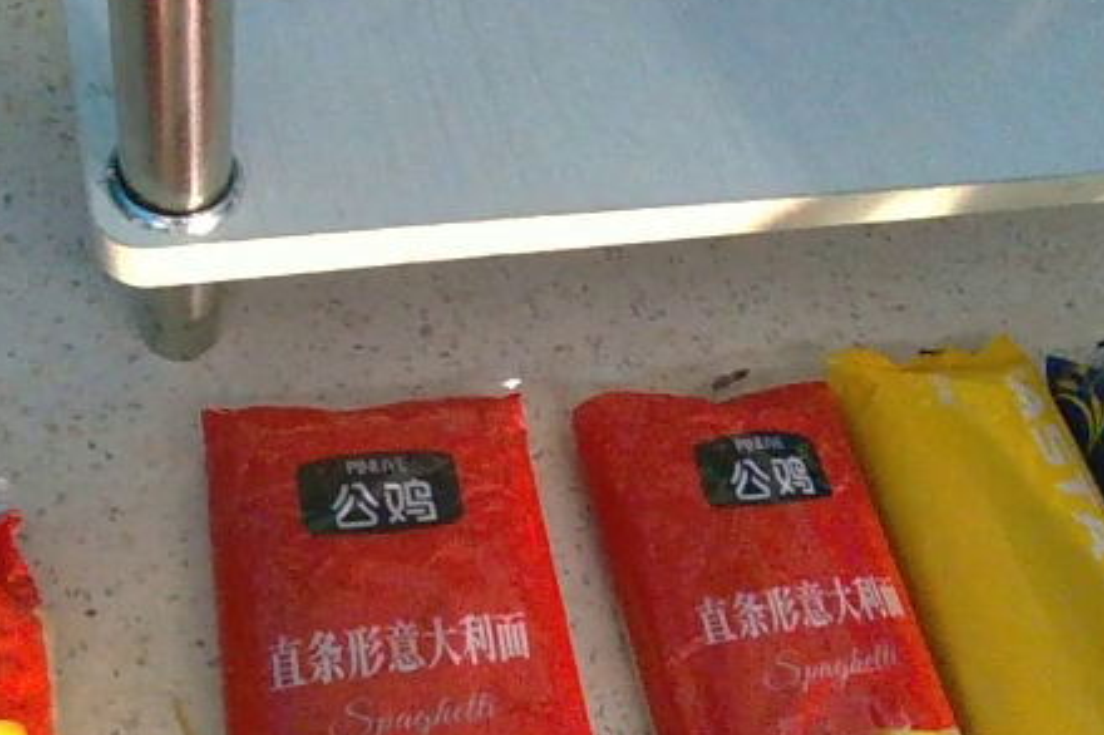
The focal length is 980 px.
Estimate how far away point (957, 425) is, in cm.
29.1
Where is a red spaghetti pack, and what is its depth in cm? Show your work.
Pixel: (407, 650)
Edge pixels: (228, 732), (588, 705)
Apparent span = √((588 − 228)² + (732 − 705)²) = 361 px
Real span ≈ 8.5 cm
Depth = focal length × real span ÷ apparent span = 980 × 8.5 ÷ 361 = 23.1 cm
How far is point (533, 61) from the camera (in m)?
0.268
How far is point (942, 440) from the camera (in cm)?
28.9
